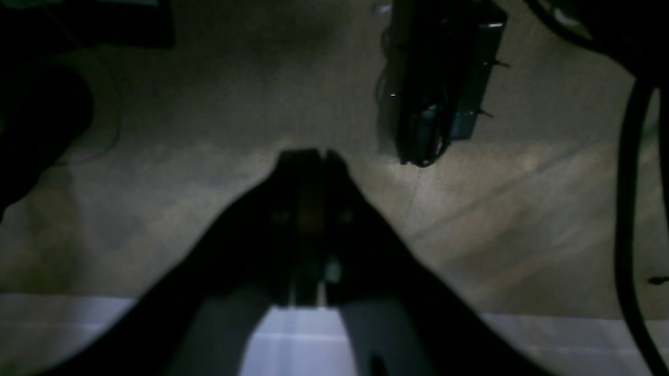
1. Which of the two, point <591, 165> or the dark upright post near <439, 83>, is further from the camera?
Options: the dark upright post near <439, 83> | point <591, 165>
point <591, 165>
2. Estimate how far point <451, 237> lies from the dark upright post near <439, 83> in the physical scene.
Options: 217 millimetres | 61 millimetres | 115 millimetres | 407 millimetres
407 millimetres
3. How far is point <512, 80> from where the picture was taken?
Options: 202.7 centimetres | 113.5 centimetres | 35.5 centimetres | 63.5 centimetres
63.5 centimetres
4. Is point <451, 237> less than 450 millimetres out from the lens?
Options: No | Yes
No
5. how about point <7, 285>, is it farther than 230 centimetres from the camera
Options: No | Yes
No
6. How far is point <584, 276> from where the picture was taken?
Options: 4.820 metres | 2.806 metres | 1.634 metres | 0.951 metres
0.951 metres
